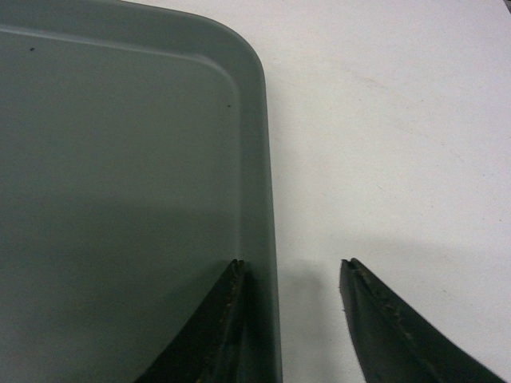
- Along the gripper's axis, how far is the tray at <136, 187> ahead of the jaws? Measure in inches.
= 0.8
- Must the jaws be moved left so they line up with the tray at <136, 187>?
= Yes.
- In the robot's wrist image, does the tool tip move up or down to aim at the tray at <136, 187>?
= up
